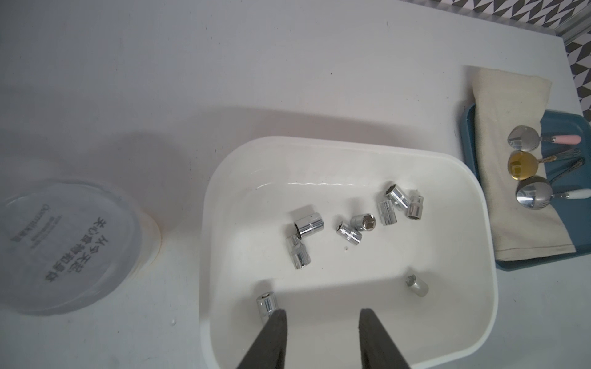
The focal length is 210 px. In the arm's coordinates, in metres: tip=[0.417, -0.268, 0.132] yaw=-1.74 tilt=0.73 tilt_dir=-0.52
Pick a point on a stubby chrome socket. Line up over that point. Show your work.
Stubby chrome socket: at (310, 224)
Going straight down, the gripper lands at: (274, 274)
Error right in the image ≈ 0.033 m
Error up in the image ≈ 0.044 m
Image right, in the arm's axes = (cos(yaw), sin(yaw)) = (cos(-1.74), sin(-1.74)) = (-0.168, -0.986)
Image up, in the arm's axes = (-sin(yaw), cos(yaw)) = (0.986, -0.168)
Move = error right × image right + error up × image up = 0.033 × (-0.168, -0.986) + 0.044 × (0.986, -0.168) = (0.038, -0.040) m
New position = tip + move = (0.417, -0.268) + (0.038, -0.040) = (0.455, -0.308) m
Length of the move = √(0.038² + (-0.040)²) = 0.055 m
Lined up before moving (within 0.02 m)? 0.055 ≥ 0.02, so no
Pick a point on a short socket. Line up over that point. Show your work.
Short socket: at (395, 194)
Going straight down, the gripper lands at: (274, 274)
Error right in the image ≈ 0.133 m
Error up in the image ≈ 0.078 m
Image right, in the arm's axes = (cos(yaw), sin(yaw)) = (cos(-1.74), sin(-1.74)) = (-0.168, -0.986)
Image up, in the arm's axes = (-sin(yaw), cos(yaw)) = (0.986, -0.168)
Move = error right × image right + error up × image up = 0.133 × (-0.168, -0.986) + 0.078 × (0.986, -0.168) = (0.055, -0.144) m
New position = tip + move = (0.417, -0.268) + (0.055, -0.144) = (0.472, -0.412) m
Length of the move = √(0.055² + (-0.144)²) = 0.154 m
Lined up before moving (within 0.02 m)? 0.154 ≥ 0.02, so no
